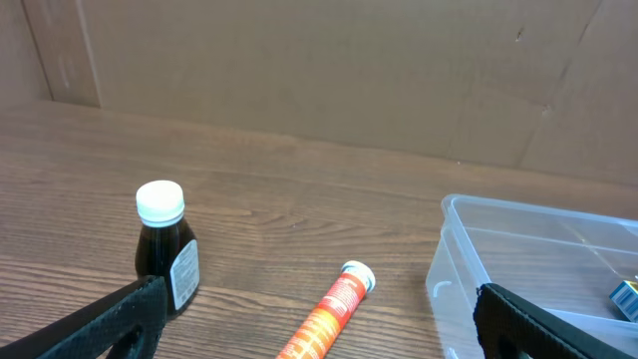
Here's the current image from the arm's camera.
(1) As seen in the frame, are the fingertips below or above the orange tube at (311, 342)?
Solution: In the frame, the fingertips are above the orange tube at (311, 342).
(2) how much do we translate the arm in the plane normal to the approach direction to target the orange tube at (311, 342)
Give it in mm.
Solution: 6 mm left and 131 mm down should do it.
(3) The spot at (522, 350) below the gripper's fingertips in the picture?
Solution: Yes.
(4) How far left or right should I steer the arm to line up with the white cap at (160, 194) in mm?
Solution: That's 106 mm left.
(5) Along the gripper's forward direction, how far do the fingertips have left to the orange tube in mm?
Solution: Approx. 84 mm.
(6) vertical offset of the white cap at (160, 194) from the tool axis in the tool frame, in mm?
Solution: The TCP, moving up or down in the gripper's own frame to center on the white cap at (160, 194), needs to go 32 mm down.
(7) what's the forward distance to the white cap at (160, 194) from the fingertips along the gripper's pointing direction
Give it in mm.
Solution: Still 119 mm.
